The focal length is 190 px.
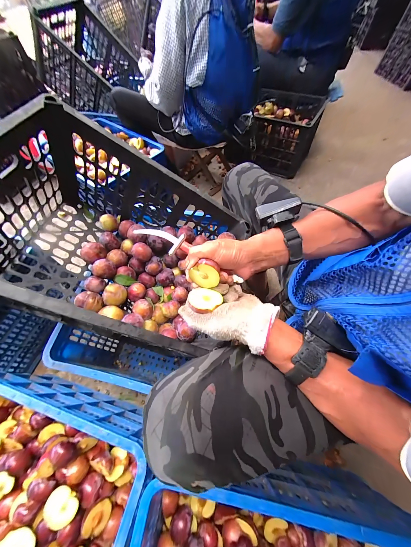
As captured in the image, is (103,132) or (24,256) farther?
(24,256)

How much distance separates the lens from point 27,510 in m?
0.382

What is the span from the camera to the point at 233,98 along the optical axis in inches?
34.93

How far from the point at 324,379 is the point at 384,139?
1961mm

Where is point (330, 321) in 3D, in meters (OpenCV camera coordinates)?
(0.181, 0.070, 0.278)

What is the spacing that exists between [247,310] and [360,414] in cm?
18.2

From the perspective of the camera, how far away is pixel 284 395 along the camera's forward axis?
258 millimetres

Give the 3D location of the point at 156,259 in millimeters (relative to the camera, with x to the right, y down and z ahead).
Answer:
(-138, -39, 542)

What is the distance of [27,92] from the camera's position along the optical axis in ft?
3.683

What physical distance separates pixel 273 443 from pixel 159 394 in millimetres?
150

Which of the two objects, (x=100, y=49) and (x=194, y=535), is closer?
(x=194, y=535)

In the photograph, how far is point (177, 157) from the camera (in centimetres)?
125.5

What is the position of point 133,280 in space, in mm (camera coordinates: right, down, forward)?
(-202, 20, 537)

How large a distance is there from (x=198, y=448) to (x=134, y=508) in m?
0.242

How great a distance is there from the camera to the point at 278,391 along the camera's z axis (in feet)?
0.852

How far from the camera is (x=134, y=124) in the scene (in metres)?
0.978

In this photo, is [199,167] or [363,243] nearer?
[363,243]

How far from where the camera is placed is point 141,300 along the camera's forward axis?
51.7 centimetres

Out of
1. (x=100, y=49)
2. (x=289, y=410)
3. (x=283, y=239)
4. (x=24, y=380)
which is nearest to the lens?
(x=289, y=410)

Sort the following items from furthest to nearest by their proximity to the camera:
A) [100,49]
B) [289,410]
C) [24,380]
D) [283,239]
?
[100,49] > [24,380] > [283,239] > [289,410]

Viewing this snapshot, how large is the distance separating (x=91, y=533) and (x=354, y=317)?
62.6 cm

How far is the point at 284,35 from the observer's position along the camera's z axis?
1.035m

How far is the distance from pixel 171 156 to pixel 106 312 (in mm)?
1134
